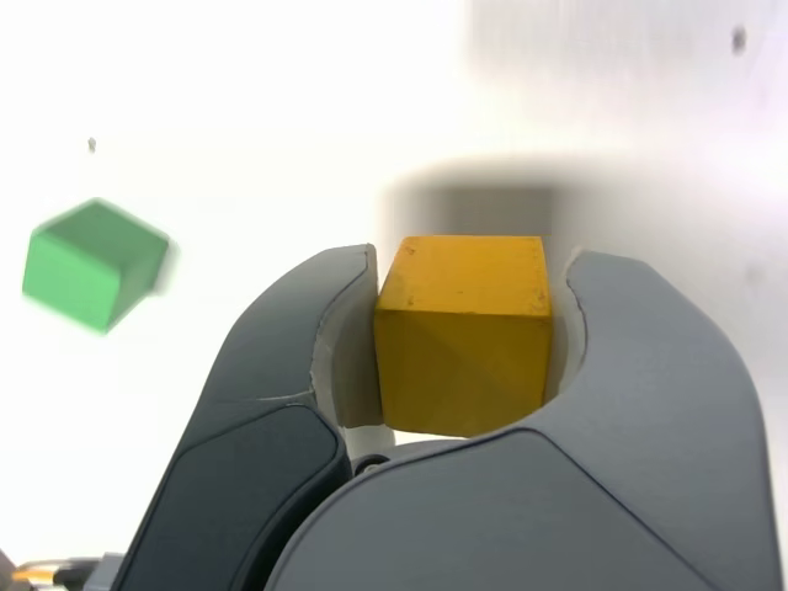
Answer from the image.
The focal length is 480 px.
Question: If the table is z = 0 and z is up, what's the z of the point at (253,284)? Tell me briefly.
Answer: Its height is 0.0 cm.

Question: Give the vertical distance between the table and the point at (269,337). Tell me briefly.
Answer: It's 13.3 cm up.

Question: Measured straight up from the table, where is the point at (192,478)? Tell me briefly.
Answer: It's 16.2 cm up.

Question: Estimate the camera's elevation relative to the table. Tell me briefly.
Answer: The camera is at 20.2 cm.

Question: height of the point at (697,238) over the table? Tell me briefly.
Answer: Its height is 0.0 cm.

